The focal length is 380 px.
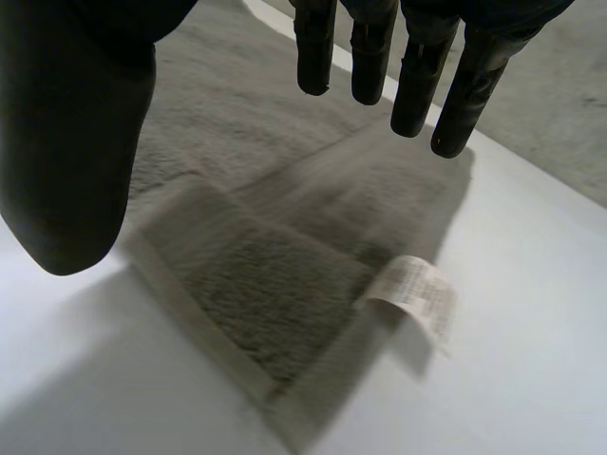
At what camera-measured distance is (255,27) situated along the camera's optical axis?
520 millimetres

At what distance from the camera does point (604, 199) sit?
547mm

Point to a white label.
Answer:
[417,296]

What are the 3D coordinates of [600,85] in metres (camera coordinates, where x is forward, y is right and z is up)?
(0.500, 0.399, 0.191)

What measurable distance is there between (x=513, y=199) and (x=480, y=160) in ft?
0.268

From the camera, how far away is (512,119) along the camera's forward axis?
0.562 m

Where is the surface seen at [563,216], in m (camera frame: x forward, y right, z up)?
(0.444, 0.310, 0.014)

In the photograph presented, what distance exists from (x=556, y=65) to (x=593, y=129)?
10.5 cm

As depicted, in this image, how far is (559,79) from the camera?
0.518 metres

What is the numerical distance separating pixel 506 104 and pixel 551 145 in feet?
0.295

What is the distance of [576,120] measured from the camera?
1.728 ft

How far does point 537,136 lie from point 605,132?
0.080 metres

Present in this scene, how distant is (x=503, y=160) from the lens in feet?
1.722

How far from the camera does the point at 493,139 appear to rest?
58.3 centimetres

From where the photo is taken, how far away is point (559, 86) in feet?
1.708
